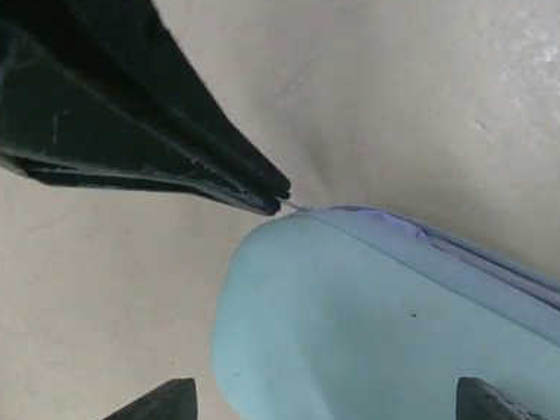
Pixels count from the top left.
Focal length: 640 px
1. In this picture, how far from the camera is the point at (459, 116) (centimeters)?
21.7 cm
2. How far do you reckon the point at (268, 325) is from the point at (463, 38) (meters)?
0.119 m
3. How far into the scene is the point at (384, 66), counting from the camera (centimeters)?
23.7 cm
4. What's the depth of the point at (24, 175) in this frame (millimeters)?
197 mm
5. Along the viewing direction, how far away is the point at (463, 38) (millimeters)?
219 mm
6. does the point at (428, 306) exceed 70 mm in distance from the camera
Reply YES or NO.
YES
